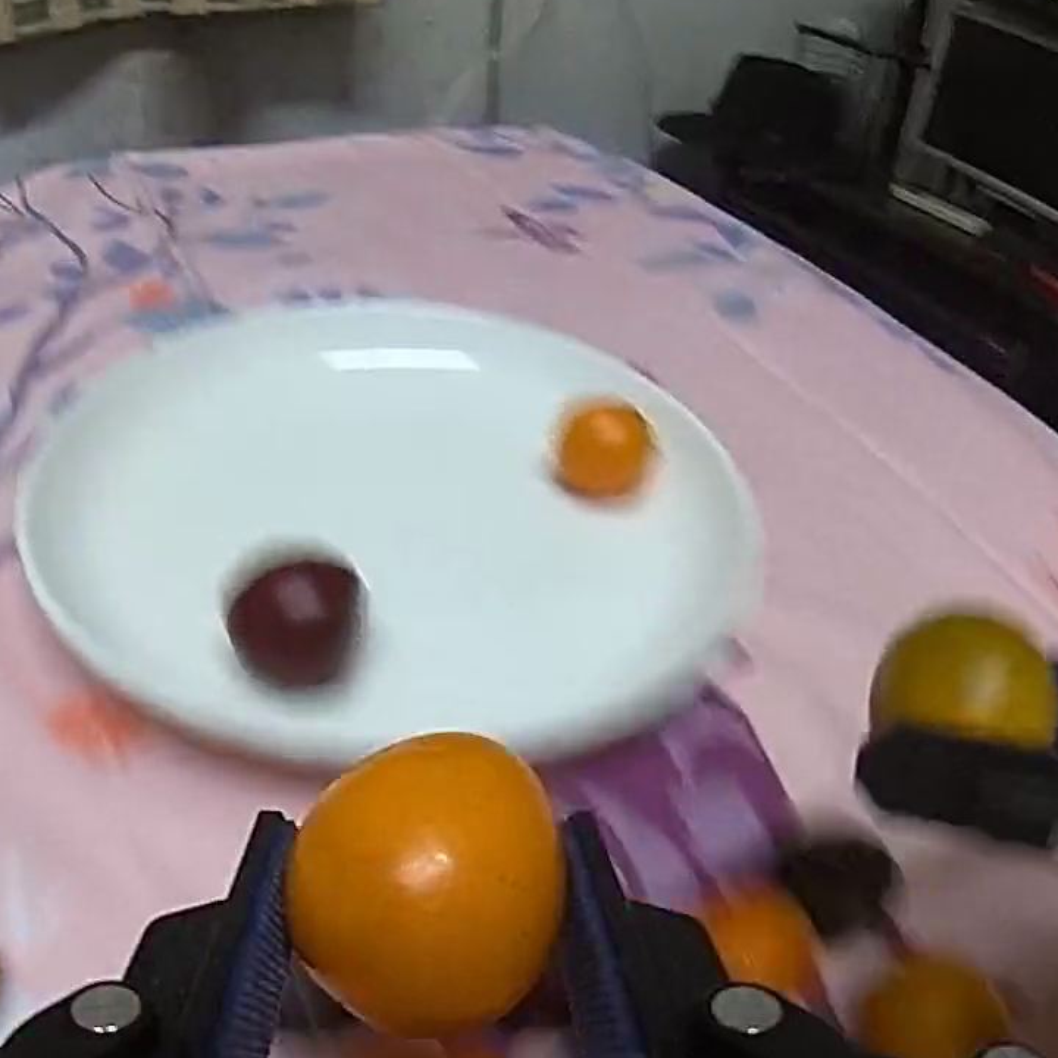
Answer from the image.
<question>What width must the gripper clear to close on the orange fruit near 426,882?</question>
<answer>Around 34 mm, I'd say.</answer>
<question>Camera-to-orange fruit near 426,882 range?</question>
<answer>It's roughly 98 mm from the lens.</answer>
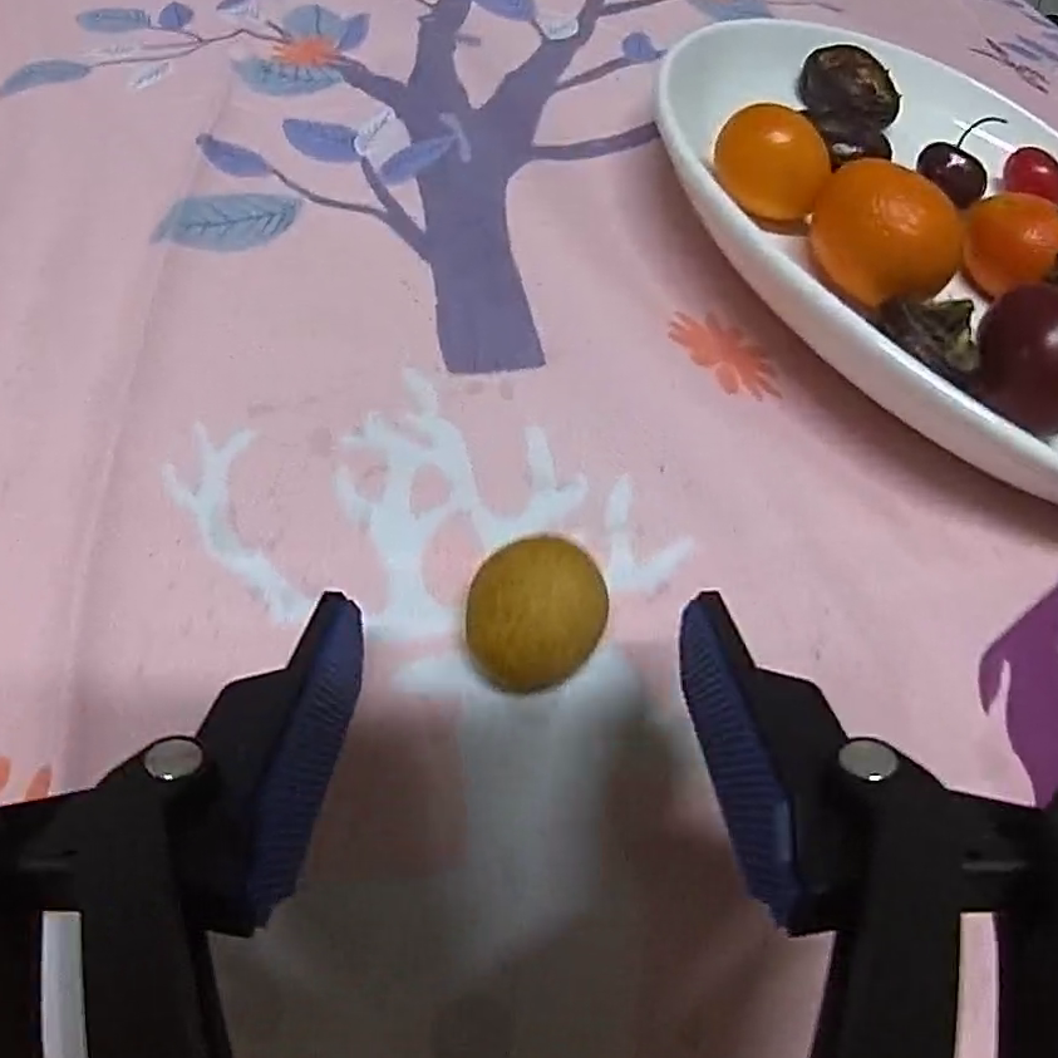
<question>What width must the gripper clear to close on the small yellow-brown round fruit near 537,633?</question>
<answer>Around 26 mm, I'd say.</answer>
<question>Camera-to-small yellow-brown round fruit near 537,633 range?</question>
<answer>It's roughly 126 mm from the lens.</answer>
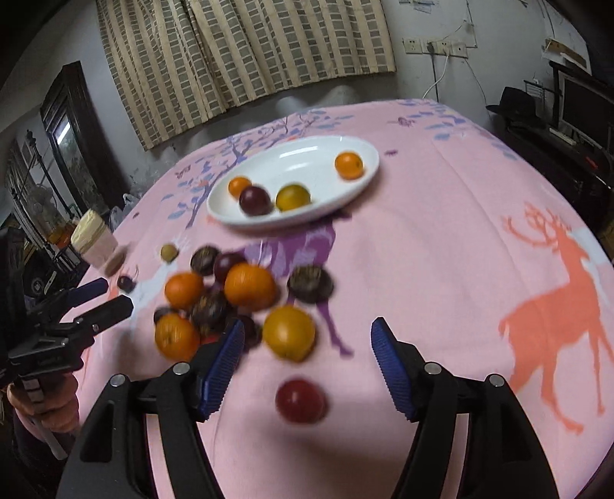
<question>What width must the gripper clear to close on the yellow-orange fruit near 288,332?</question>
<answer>Around 38 mm, I'd say.</answer>
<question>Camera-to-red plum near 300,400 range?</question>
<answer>It's roughly 117 mm from the lens.</answer>
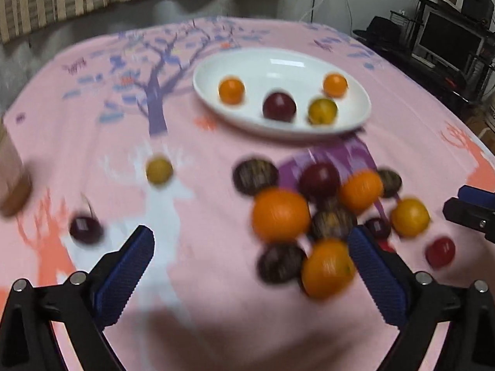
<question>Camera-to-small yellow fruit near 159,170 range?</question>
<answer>It's roughly 209 mm from the lens.</answer>
